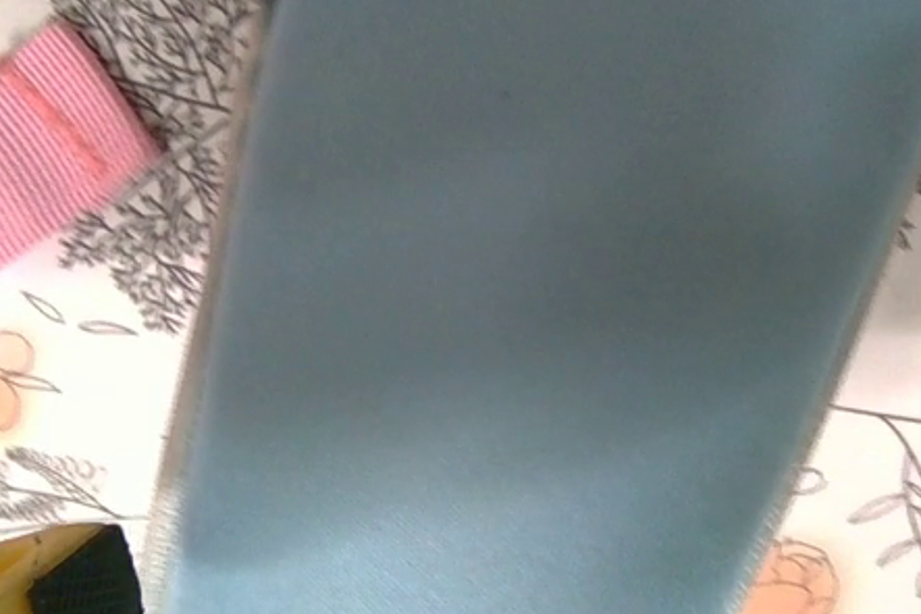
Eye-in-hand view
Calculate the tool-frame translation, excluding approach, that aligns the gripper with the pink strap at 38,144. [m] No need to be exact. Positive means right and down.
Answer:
[-0.08, -0.03]
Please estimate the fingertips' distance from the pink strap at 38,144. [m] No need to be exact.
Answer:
0.10
